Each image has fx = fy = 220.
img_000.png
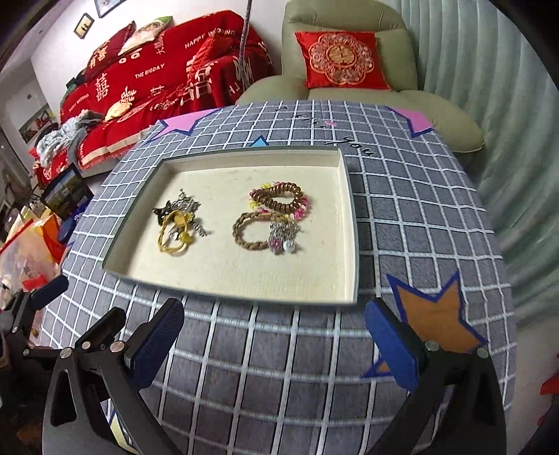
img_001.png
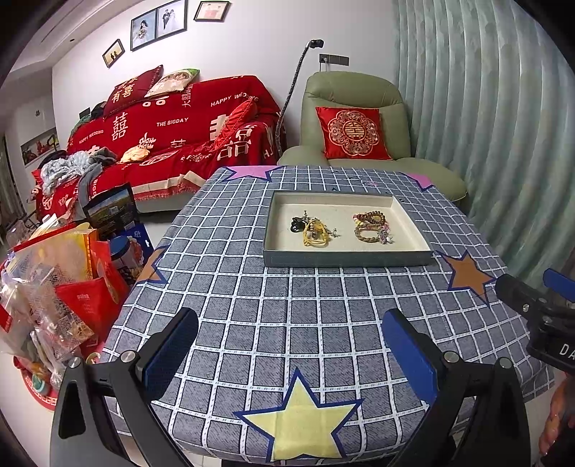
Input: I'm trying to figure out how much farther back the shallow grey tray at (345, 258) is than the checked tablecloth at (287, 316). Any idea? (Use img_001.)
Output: 5 cm
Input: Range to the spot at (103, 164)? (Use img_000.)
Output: 117 cm
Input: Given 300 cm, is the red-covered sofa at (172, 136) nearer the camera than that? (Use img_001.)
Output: Yep
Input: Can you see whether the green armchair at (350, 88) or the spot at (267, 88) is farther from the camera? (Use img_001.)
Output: The spot at (267, 88)
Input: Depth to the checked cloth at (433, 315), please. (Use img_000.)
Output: 16 cm
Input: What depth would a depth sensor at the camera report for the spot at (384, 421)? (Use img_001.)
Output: 16 cm
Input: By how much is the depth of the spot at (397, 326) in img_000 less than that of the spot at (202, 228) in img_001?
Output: 36 cm
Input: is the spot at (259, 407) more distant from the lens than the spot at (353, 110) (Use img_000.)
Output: Nope
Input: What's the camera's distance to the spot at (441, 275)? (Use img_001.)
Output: 33 cm
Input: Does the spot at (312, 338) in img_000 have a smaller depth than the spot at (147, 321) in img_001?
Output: Yep
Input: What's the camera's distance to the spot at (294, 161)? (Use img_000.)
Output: 29 cm
